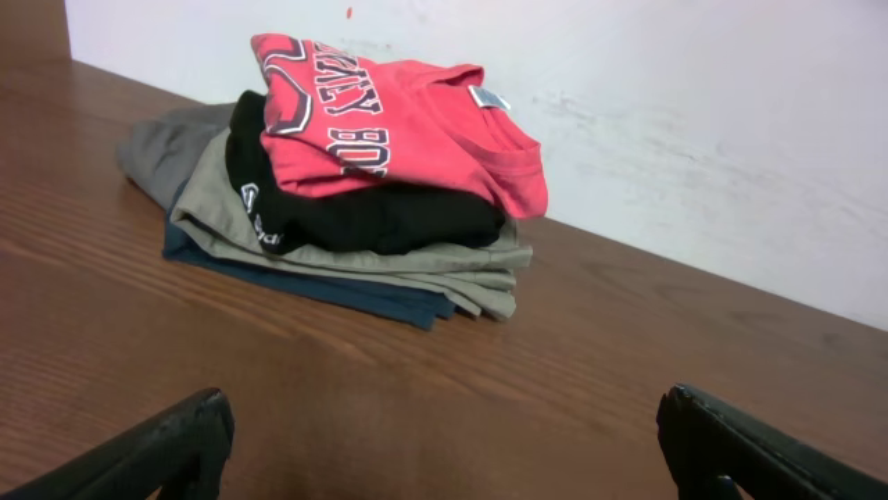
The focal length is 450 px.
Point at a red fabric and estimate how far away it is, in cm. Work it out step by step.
Location: (371, 124)
Edge pixels: (265, 112), (531, 139)
Size in pixels = sqrt((531 - 265)^2 + (139 - 112)^2) = 267 px
Actual size: about 21.6 cm
Distance = focal length * actual size / size in pixels = 450 * 21.6 / 267 = 36.4 cm
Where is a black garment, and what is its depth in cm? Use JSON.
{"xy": [396, 217], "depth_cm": 34.0}
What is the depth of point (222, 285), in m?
0.335
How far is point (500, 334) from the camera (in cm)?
38.5
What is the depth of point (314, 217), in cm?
32.2
